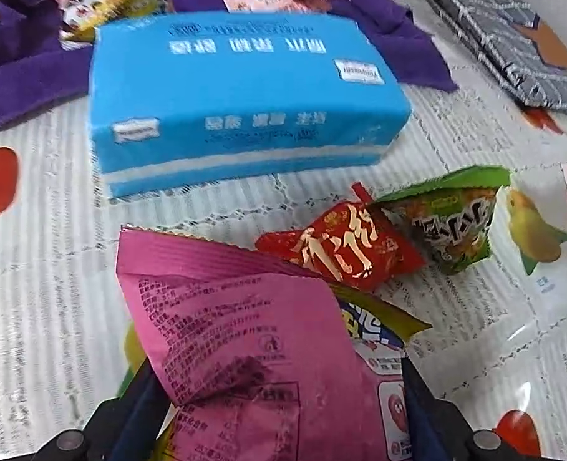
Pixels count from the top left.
[request] Taking the point at (511, 412) as the reference, how far behind it is the point at (524, 101) in depth?
[reply] The point at (524, 101) is 14.4 cm farther back.
[request] Looking at this photo, is the point at (427, 247) farther from the camera than the point at (311, 349)?
[reply] yes
[request] Would you say the point at (277, 426) sits under 3 cm away from the camera?
[reply] no
[request] Is the point at (218, 431) out past 5 cm from the camera?
[reply] yes
[request] At what distance from the camera does the point at (491, 358) appear?
[reply] I'd estimate 18.0 cm.
